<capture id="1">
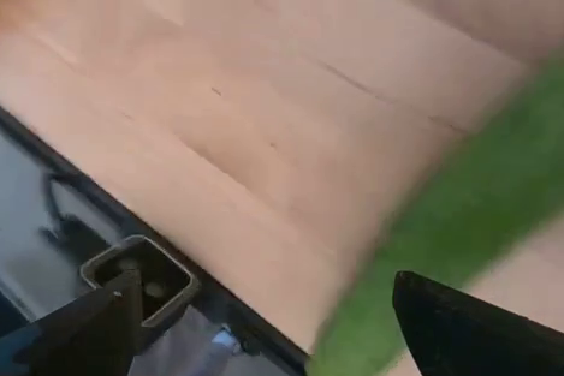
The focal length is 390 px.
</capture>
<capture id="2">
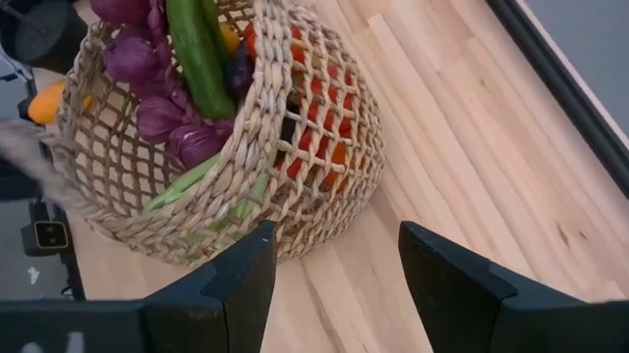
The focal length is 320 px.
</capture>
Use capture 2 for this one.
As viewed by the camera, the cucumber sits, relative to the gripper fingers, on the left.
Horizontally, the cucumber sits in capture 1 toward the right.
